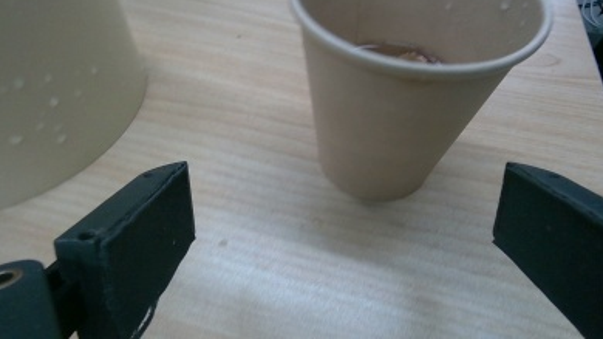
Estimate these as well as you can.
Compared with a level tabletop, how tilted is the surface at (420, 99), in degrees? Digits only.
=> 81
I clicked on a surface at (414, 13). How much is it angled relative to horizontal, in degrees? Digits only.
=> 83
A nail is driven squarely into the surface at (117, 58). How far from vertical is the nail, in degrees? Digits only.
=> 89
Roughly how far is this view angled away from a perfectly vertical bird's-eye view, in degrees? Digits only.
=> 33
